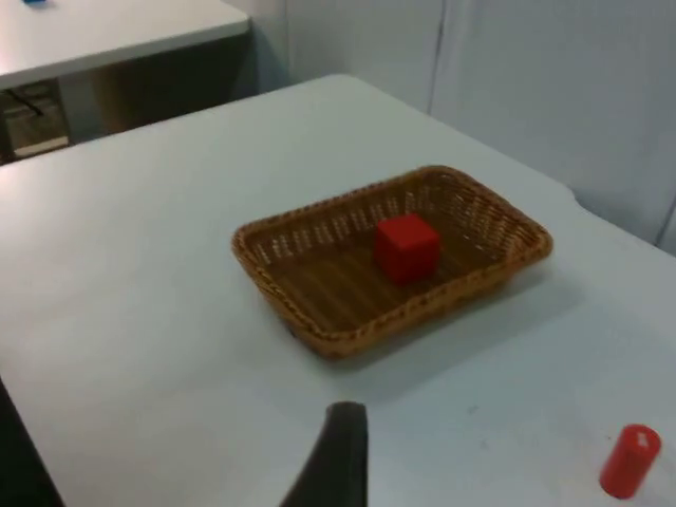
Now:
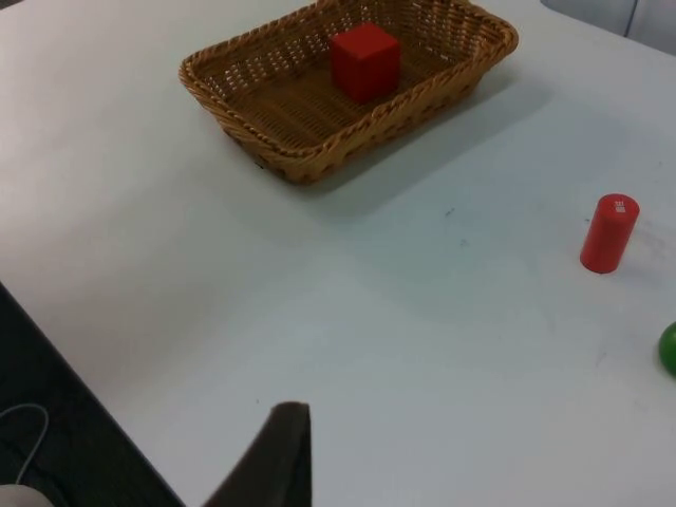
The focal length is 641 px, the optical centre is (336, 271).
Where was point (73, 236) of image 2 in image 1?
[106, 386]
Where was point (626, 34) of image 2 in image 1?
[658, 242]
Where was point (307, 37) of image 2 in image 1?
[354, 215]
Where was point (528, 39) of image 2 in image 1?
[561, 237]
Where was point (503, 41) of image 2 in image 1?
[538, 246]
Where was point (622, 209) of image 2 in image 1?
[645, 443]
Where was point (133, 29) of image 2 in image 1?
[195, 182]
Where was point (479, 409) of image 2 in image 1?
out of view
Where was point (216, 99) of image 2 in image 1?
[261, 271]
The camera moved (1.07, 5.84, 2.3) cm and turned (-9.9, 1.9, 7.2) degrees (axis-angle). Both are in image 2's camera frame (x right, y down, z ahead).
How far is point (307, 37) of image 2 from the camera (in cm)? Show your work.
Match in image 1: (354, 215)
Lens distortion: small
With the camera's turn undone = (354, 215) rotated by (9.9, -1.9, -7.2) degrees = (318, 100)
Shift in y = 100 - 37 = 63 px
Pixels from centre = 100 - 271 = -171 px
Depth = (focal length * move down - pixels from centre * move ahead) / shift = (641 * 5.84 - (-171) * 2.3) / 63 = (3743.44 - (-393.3)) / 63 = 4136.74 / 63 = 65.7 cm
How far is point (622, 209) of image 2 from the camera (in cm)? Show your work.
Match in image 1: (645, 443)
Lens distortion: small
With the camera's turn undone = (645, 443) rotated by (9.9, -1.9, -7.2) degrees = (623, 290)
Shift in y = 290 - 209 = 81 px
Pixels from centre = 290 - 271 = 19 px
Depth = (focal length * move down - pixels from centre * move ahead) / shift = (641 * 5.84 - 19 * 2.3) / 81 = (3743.44 - 43.7) / 81 = 3699.74 / 81 = 45.7 cm
